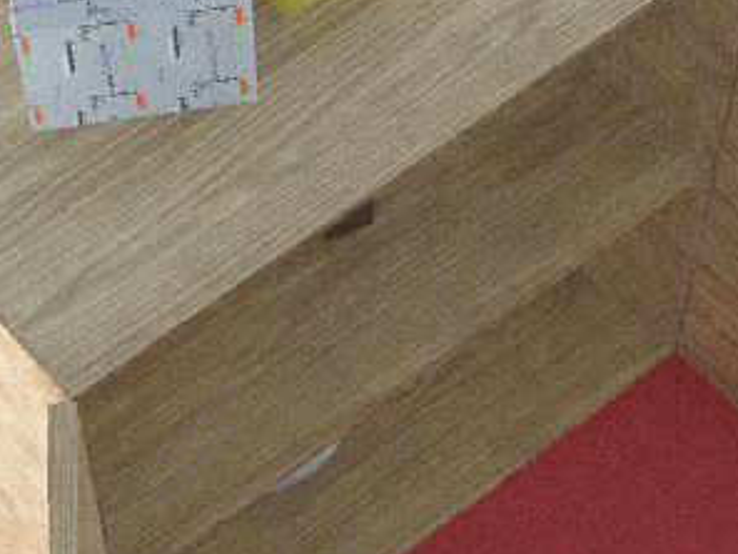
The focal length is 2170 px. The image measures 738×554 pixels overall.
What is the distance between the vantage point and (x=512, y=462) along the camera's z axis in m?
1.519

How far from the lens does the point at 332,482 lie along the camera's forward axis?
150.9cm

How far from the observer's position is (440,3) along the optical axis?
3.931 ft

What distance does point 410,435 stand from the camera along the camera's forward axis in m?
1.532

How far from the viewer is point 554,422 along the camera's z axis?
153.9 cm

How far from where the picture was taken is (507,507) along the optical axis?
1505 mm

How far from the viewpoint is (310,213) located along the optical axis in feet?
3.658

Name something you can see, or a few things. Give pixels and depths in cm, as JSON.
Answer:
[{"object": "box", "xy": [133, 21], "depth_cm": 109.2}]
